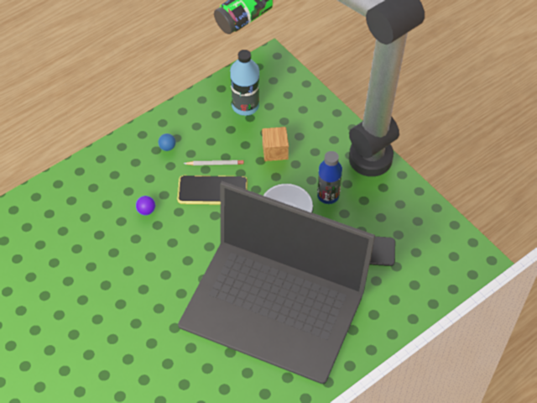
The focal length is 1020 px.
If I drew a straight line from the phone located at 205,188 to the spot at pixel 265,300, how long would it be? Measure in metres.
0.31 m
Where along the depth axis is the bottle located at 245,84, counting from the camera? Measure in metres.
2.30 m
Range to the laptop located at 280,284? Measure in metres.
2.12 m
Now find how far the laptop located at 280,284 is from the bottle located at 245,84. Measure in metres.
0.48 m
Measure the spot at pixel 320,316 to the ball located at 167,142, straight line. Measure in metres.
0.55 m
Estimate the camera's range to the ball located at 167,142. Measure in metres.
2.30 m
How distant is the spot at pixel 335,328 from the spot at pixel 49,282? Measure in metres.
0.61 m
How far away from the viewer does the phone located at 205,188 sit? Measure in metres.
2.26 m
